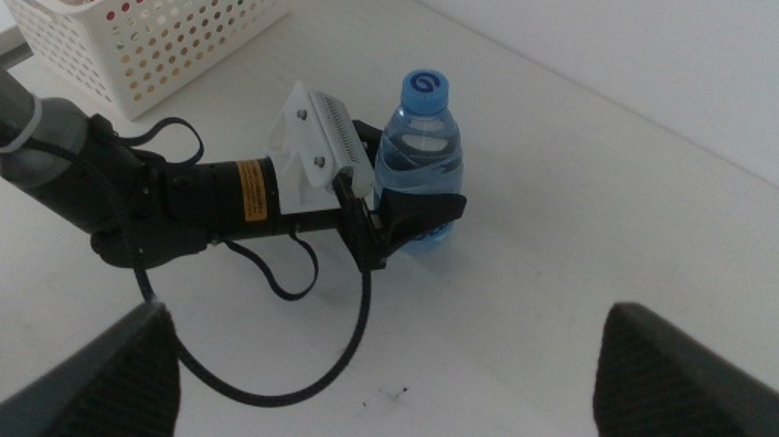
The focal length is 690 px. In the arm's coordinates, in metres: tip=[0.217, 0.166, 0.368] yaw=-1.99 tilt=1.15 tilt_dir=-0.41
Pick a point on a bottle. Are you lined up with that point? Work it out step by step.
Bottle: pixel (418, 156)
Spot straight below the gripper: below the picture
Gap right in the picture ≈ 0.035 m
Gap up in the picture ≈ 0.287 m
Picture right, in the arm's axes = (cos(yaw), sin(yaw)) = (cos(-1.99), sin(-1.99)) = (-0.407, -0.913)
Picture up, in the arm's axes = (-sin(yaw), cos(yaw)) = (0.913, -0.407)
Move = gap right · picture right + gap up · picture up = 0.035 · (-0.407, -0.913) + 0.287 · (0.913, -0.407) = (0.248, -0.149) m
New position = tip + move = (0.217, 0.166) + (0.248, -0.149) = (0.465, 0.017) m
Length of the move = √(0.248² + (-0.149)²) = 0.289 m
Lined up (within 0.02 m)? 0.289 ≥ 0.02, so no
